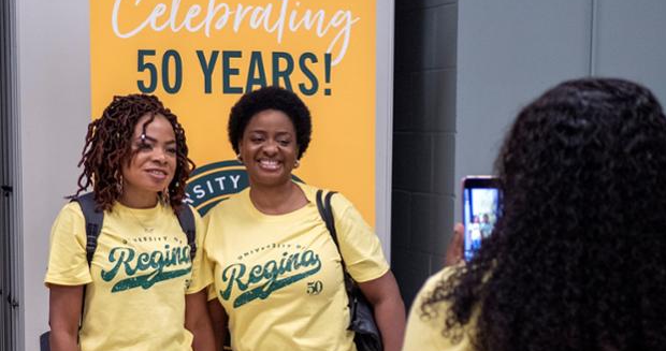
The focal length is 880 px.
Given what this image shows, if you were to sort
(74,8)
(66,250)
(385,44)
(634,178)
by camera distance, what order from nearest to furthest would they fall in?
(634,178)
(66,250)
(74,8)
(385,44)

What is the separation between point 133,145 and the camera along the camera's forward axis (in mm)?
2479

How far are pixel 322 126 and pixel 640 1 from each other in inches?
65.1

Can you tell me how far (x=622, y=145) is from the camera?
1.21 metres

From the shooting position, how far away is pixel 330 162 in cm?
340

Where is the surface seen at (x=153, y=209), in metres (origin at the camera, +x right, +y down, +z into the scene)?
(-0.51, 0.10, 2.52)

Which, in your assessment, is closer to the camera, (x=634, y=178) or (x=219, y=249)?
(x=634, y=178)

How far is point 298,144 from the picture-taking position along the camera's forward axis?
2.80 m

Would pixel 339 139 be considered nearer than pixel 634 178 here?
No

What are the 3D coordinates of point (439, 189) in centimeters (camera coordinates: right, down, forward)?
(46, 6, 382)

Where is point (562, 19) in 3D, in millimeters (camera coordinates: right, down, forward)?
(989, -672, 3808)

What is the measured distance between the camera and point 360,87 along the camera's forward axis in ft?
11.3

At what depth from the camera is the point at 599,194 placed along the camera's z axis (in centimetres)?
121

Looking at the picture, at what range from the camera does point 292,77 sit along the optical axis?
3.32 meters

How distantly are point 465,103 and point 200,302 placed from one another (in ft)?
5.17

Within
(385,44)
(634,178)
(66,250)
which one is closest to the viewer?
(634,178)

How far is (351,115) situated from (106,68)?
95cm

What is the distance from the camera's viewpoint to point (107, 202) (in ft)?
7.97

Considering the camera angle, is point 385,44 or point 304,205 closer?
point 304,205

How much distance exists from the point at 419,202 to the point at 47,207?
5.59ft

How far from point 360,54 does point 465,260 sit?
7.12 feet

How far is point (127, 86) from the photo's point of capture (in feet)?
9.99

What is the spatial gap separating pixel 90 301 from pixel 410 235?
78.0 inches
